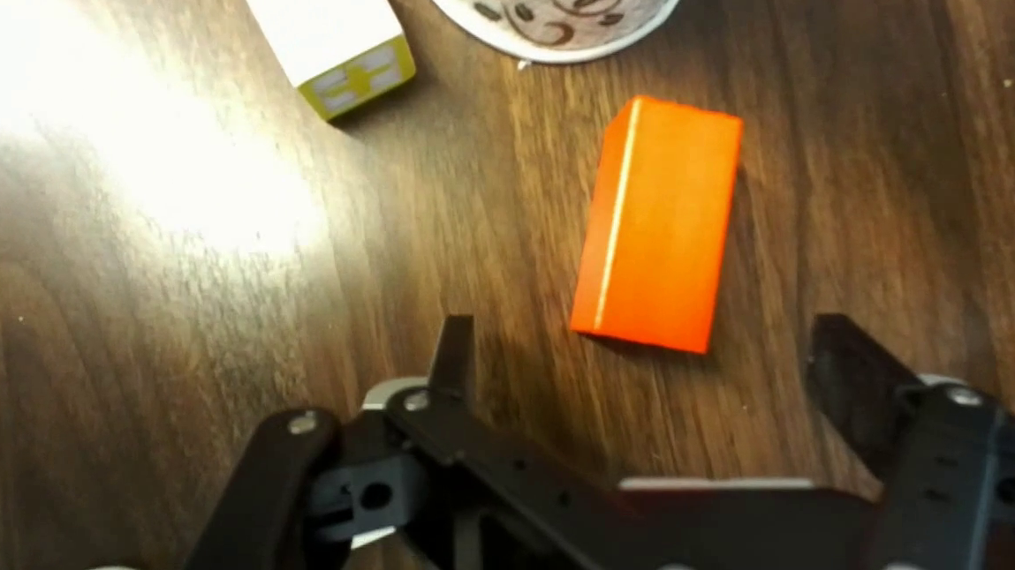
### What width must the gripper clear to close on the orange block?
Best guess: 3.6 cm.

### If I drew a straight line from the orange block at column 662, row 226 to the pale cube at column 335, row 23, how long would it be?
My estimate is 9.0 cm.

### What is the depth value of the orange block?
I'd say 15.3 cm.

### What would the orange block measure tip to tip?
It comes to about 5.8 cm.

